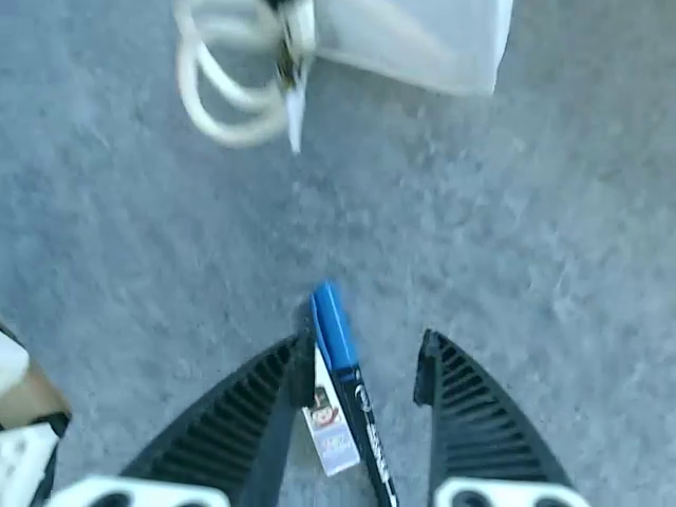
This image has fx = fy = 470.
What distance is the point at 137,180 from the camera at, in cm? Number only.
24.9
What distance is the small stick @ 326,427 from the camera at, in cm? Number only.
20.4
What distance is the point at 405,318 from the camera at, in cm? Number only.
23.1
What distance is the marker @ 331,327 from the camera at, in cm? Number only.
22.0
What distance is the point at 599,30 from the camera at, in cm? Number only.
28.0
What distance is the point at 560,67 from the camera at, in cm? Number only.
27.2
